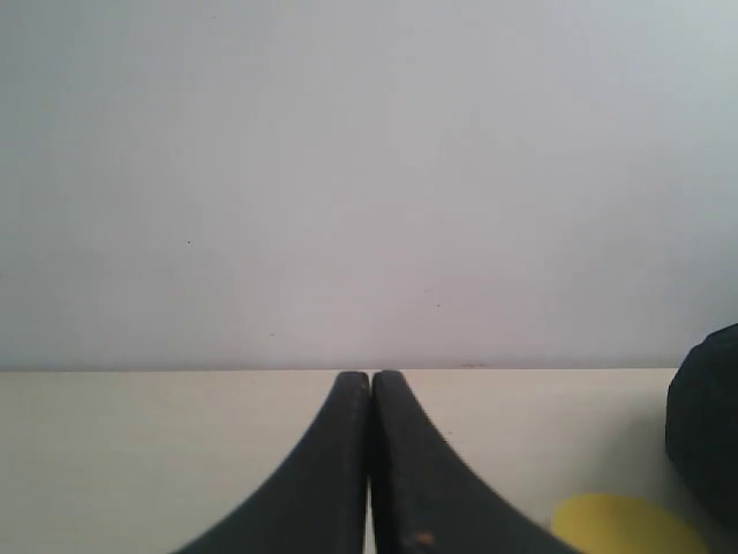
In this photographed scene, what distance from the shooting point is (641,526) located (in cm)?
43.7

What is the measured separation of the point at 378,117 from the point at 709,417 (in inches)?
16.59

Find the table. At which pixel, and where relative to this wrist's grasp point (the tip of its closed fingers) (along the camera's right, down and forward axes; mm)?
[117, 463], offset (-230, 160, 408)

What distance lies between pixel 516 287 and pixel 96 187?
1.668 feet

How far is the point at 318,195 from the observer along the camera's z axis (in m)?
0.66

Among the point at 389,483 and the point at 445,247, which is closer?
the point at 389,483

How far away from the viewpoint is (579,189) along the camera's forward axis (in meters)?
0.66

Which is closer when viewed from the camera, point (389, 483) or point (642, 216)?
point (389, 483)

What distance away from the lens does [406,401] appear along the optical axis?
102 mm

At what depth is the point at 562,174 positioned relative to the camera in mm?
655

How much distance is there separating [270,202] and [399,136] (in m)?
0.17

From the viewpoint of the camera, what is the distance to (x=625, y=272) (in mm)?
691

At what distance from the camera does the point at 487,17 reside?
604 mm

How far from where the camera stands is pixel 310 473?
7.8cm

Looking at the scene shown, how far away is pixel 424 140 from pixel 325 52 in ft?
0.47

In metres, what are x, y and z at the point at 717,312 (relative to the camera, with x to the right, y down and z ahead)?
(0.433, 0.071, 0.709)

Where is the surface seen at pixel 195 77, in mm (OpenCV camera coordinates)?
(-187, -192, 623)

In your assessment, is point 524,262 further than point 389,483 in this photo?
Yes
